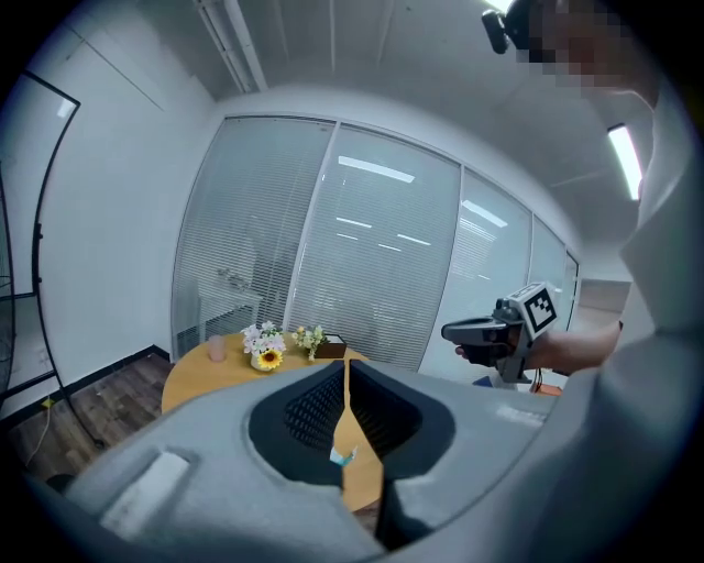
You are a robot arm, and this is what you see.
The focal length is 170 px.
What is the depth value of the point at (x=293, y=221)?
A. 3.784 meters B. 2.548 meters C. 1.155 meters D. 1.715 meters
C. 1.155 meters
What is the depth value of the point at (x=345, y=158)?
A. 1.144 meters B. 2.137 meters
A. 1.144 meters
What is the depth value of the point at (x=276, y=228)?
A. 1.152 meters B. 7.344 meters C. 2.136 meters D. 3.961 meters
A. 1.152 meters
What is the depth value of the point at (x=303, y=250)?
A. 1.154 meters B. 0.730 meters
A. 1.154 meters
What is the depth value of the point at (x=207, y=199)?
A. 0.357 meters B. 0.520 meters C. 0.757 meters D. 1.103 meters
D. 1.103 meters
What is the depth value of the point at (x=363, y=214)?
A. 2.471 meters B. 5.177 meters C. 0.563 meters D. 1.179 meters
D. 1.179 meters
